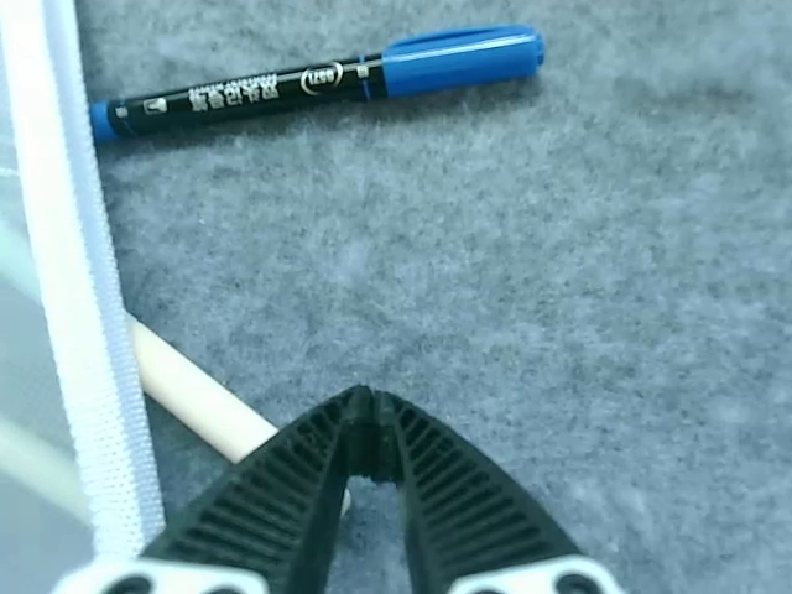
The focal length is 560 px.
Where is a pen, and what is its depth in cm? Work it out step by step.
Position in the image: (316, 77)
Edges: (90, 114), (543, 45)
Size in pixels = sqrt((543 - 90)^2 + (114 - 45)^2) = 458 px
True size: about 11.9 cm
Distance = focal length * true size / size in pixels = 560 * 11.9 / 458 = 14.6 cm
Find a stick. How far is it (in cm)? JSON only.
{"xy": [199, 401], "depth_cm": 13.2}
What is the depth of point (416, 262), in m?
0.142
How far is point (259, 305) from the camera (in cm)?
14.4
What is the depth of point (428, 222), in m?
0.144
